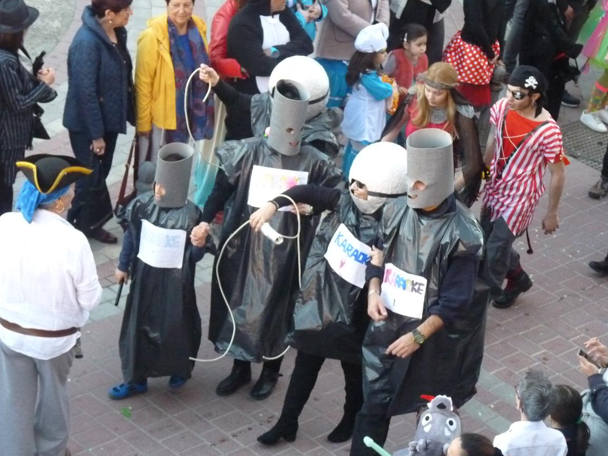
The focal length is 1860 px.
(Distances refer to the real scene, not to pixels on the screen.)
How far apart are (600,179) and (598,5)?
11.7 ft

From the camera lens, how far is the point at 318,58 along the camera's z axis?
50.1ft

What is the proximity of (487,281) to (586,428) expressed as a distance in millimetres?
2268

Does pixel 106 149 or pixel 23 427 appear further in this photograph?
pixel 106 149

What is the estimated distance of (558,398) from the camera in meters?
8.11

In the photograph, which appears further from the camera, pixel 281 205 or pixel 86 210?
pixel 86 210

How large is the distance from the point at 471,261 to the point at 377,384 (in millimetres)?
820

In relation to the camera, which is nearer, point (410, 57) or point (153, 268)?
point (153, 268)

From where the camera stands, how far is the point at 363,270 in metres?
8.98

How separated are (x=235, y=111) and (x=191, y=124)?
107 centimetres

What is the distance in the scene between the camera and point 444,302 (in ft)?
27.3

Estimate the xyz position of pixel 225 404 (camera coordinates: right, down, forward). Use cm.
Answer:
(-44, 100, 1053)

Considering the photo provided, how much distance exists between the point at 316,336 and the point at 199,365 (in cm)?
215

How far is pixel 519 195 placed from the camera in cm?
1191

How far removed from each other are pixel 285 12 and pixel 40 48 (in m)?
5.69

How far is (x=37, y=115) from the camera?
498 inches

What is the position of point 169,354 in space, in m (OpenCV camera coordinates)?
(-0.73, 0.69, 10.13)

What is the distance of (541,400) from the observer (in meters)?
7.70

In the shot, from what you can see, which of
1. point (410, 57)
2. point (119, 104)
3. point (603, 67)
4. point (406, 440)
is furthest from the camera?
point (603, 67)

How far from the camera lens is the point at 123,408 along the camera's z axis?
1030cm

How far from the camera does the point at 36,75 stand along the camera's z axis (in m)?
12.1

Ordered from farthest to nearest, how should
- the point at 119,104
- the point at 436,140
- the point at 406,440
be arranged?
1. the point at 119,104
2. the point at 406,440
3. the point at 436,140

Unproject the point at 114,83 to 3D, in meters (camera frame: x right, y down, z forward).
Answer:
(-1.28, -0.97, 12.54)
